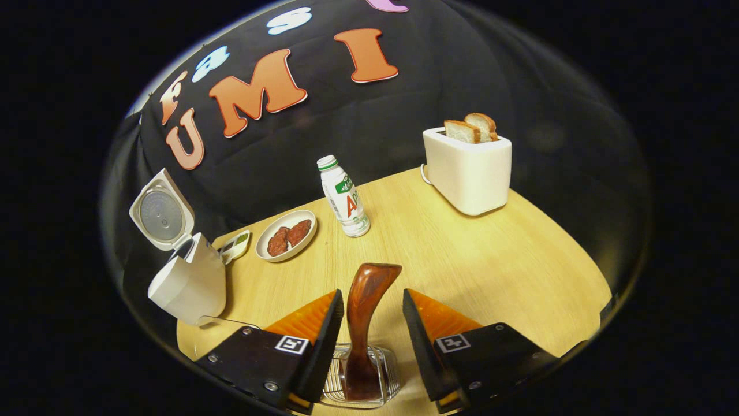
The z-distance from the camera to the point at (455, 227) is 12.8 inches.
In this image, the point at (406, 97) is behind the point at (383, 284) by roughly 15.4 inches.
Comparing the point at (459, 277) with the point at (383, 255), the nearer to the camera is the point at (459, 277).
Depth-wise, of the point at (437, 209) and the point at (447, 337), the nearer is the point at (447, 337).
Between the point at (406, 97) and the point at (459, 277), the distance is 23.8 inches.
